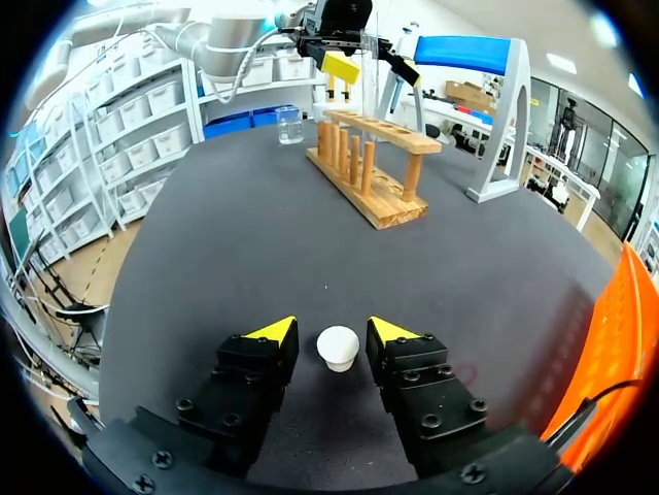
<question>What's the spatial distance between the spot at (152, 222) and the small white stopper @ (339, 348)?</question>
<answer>31.3 cm.</answer>
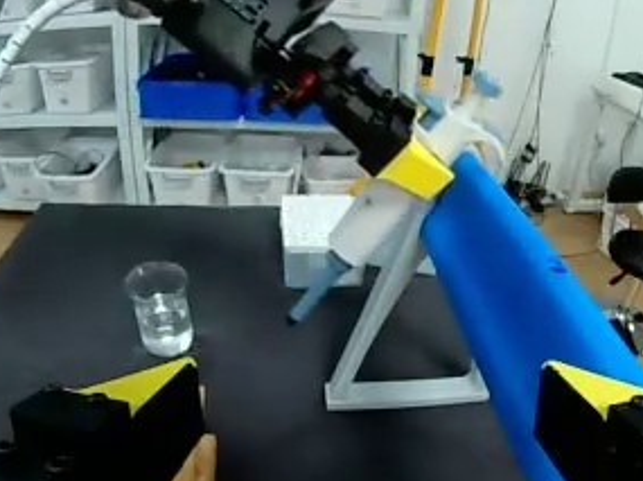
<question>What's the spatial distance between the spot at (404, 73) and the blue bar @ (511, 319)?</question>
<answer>214.2 cm.</answer>
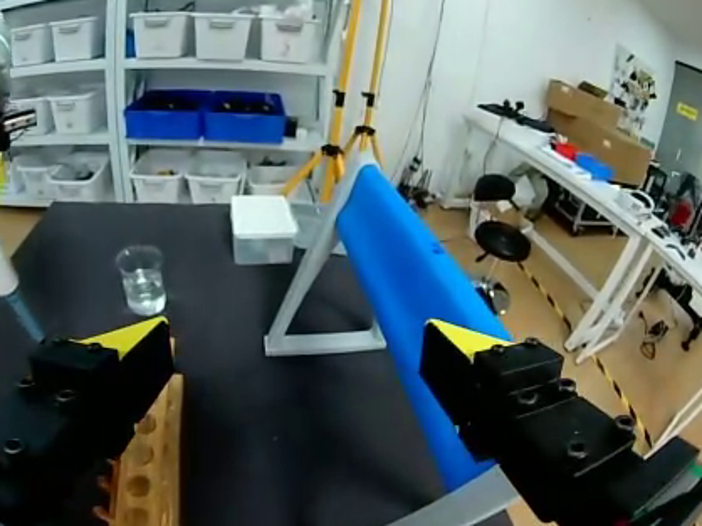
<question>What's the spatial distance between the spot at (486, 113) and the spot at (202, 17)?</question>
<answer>179.0 cm.</answer>
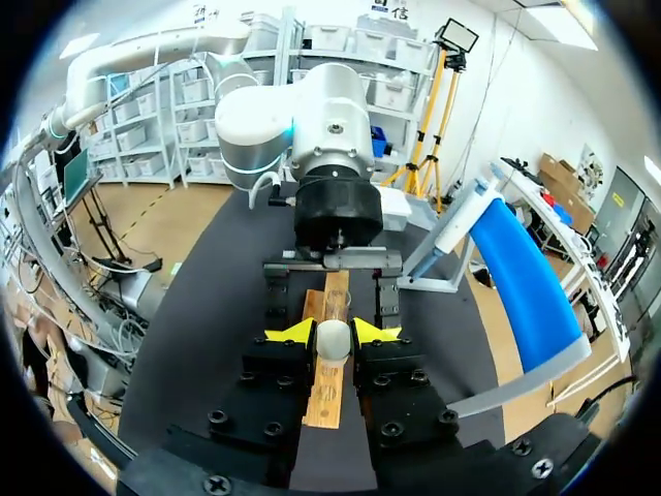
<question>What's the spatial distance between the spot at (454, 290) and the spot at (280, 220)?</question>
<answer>47.5 cm.</answer>
